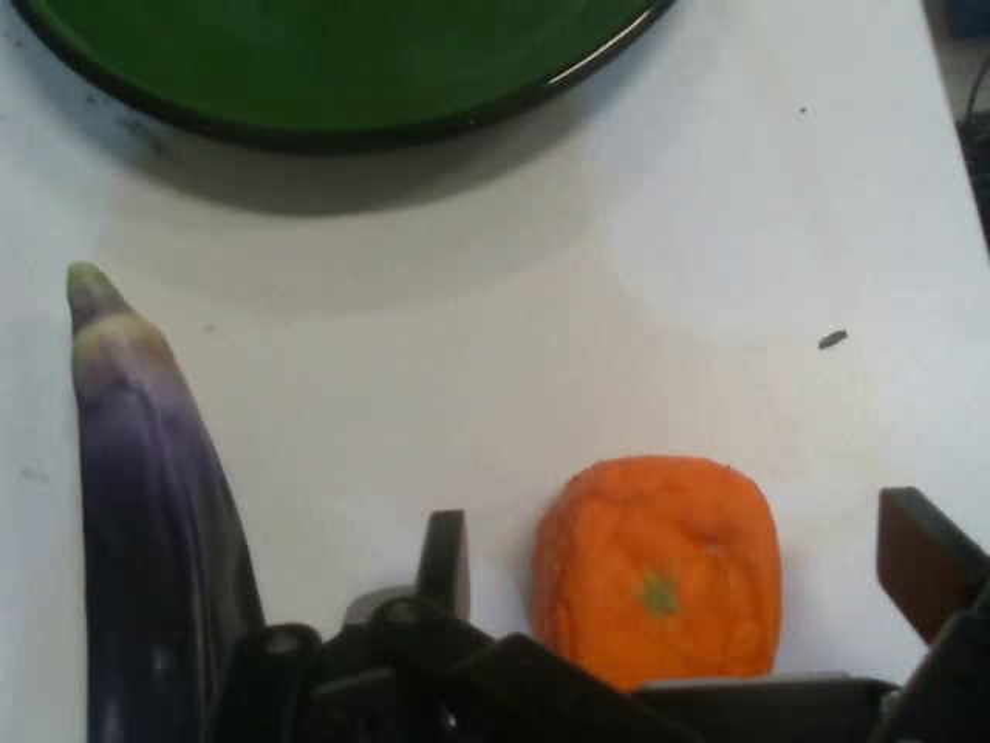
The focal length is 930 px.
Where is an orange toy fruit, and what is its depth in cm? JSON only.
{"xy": [658, 565], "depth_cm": 19.9}
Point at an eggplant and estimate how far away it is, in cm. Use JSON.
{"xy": [147, 528], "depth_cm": 21.3}
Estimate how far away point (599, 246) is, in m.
0.256
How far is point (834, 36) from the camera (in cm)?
26.8
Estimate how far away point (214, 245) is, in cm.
26.2
